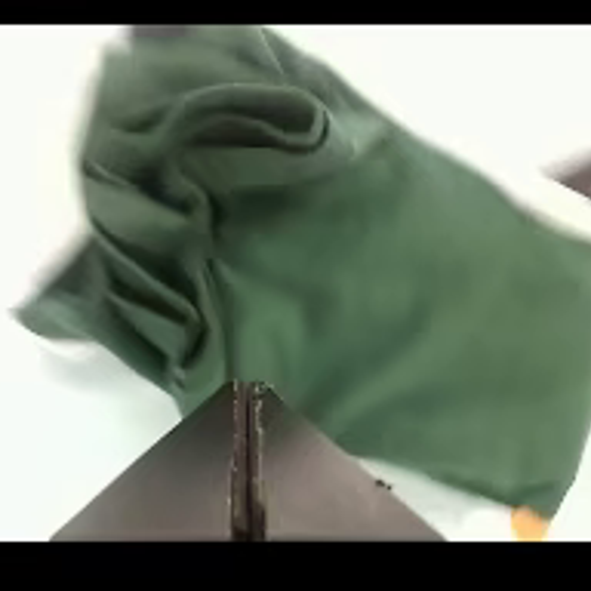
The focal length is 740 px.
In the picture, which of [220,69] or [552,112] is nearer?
[220,69]

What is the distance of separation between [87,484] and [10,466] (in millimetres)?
36

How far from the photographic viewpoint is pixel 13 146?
0.31m

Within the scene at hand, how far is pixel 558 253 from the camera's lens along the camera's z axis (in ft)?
1.58

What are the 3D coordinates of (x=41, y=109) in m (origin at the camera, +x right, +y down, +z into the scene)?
(-0.108, -0.080, 0.310)

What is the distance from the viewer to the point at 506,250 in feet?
1.49

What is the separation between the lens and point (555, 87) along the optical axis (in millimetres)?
481

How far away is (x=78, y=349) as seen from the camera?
0.33m

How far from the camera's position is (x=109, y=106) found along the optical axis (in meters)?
0.33

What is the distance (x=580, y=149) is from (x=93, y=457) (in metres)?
0.36

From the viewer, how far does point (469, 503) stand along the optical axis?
0.46m

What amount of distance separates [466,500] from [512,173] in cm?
20.2

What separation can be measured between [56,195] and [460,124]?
241 millimetres

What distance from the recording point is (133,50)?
33.0 cm

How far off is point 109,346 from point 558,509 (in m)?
0.33

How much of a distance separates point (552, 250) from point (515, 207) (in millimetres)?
41

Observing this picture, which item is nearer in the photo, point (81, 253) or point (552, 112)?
point (81, 253)

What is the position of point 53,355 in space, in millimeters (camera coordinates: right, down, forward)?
(-106, 26, 320)

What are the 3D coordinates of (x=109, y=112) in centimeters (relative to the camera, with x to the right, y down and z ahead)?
(-8.3, -8.1, 32.5)

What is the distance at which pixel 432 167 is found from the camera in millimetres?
424
